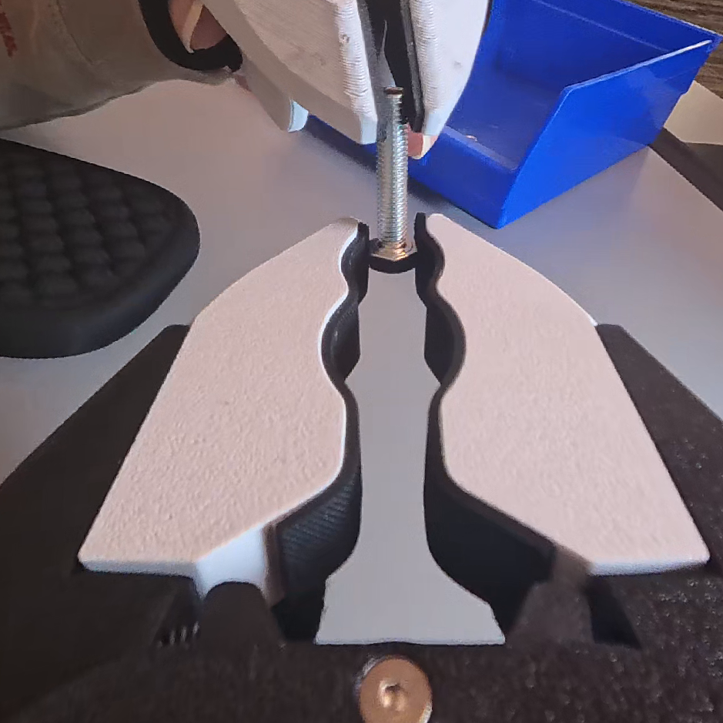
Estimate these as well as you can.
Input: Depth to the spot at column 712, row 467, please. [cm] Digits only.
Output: 7.4
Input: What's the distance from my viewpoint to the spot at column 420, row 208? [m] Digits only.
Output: 0.391
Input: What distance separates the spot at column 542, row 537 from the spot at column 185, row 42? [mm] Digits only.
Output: 149
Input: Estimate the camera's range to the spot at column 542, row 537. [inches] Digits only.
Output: 2.7
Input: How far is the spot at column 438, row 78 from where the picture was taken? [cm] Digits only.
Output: 9.9
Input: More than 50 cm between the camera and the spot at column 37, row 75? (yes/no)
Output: no
